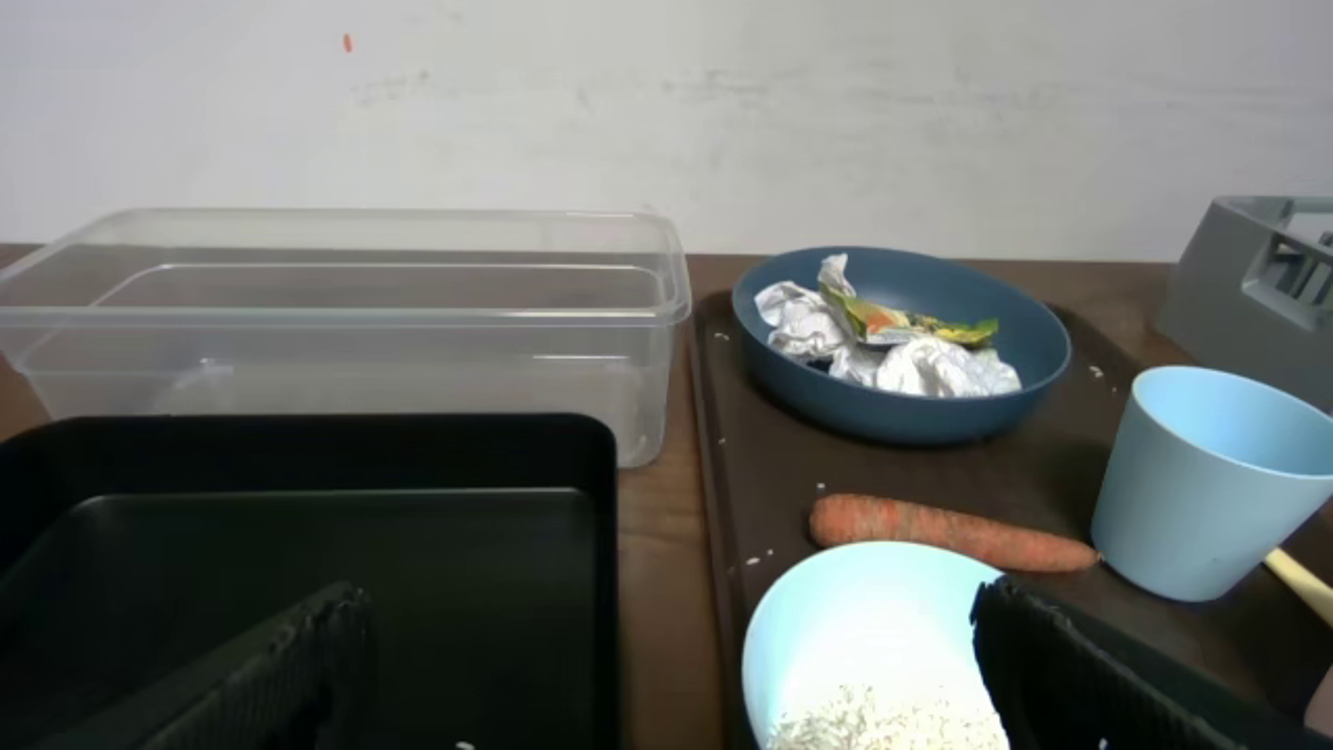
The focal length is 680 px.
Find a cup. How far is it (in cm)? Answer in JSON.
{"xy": [1219, 469], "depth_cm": 25.3}
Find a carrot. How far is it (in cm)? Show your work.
Pixel: (854, 517)
Endpoints: (811, 516), (1096, 553)
Size in pixels = √((1096 - 811)² + (553 - 516)²) = 287 px
Real size ≈ 13.1 cm
Distance from the camera = focal length · real size / size in pixels = 680 · 13.1 / 287 = 31.0 cm
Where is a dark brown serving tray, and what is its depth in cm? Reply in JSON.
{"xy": [1021, 478], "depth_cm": 36.3}
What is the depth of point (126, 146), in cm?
54.5
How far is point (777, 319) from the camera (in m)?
0.446
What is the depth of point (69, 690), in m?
0.242
